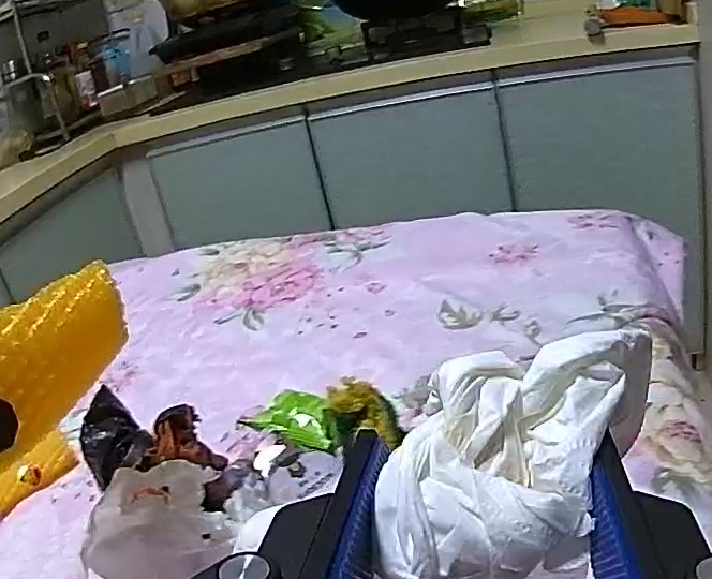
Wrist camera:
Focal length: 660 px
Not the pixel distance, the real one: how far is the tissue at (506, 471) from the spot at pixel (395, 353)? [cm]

Roughly 35.0 cm.

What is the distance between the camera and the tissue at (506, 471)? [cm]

About 10.2 cm from the camera.

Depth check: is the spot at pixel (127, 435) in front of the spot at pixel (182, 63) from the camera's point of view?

Yes

